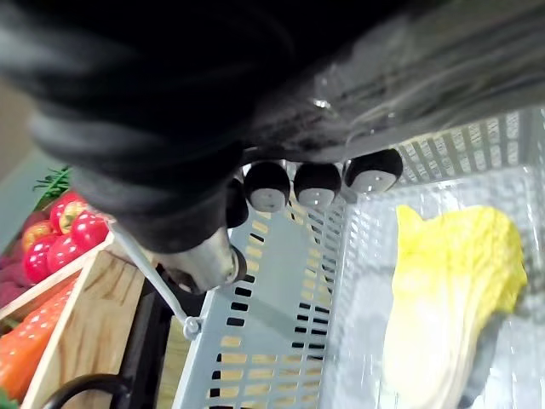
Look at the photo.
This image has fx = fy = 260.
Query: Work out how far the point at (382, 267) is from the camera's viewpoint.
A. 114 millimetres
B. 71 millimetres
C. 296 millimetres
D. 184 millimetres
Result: C.
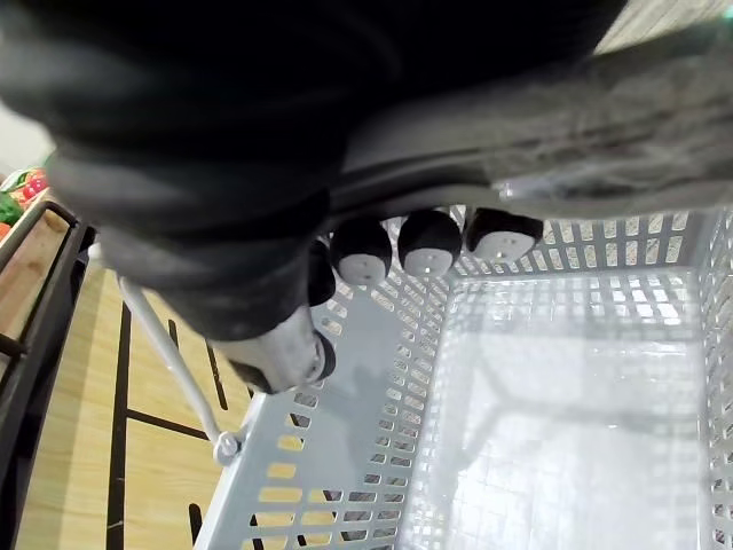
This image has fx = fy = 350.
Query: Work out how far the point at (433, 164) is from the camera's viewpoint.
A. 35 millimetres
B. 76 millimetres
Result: B.
